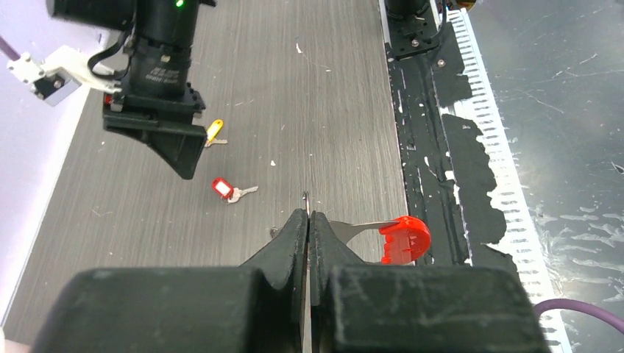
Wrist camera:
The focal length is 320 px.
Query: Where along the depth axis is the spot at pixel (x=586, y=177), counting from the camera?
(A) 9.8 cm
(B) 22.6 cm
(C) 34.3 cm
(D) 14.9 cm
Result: (C) 34.3 cm
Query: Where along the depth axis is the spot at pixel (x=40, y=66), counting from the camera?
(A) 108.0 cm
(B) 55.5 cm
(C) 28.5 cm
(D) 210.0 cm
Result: (C) 28.5 cm
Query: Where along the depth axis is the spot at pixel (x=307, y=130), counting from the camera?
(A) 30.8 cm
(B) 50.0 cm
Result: (B) 50.0 cm
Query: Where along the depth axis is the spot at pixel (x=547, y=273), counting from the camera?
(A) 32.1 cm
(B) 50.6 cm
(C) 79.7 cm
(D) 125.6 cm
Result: (A) 32.1 cm
